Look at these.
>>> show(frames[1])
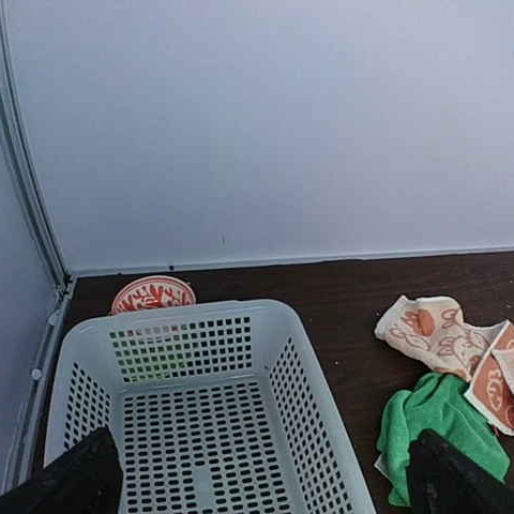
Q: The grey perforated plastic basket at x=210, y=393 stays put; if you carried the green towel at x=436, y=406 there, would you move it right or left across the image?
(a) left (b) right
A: a
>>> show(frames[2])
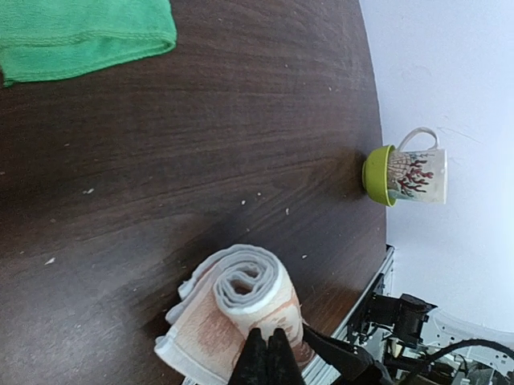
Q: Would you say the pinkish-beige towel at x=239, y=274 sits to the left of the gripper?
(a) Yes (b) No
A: a
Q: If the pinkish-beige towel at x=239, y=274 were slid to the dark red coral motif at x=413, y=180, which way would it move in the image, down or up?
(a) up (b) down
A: a
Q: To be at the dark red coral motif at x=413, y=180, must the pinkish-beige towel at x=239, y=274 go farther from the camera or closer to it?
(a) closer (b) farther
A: b
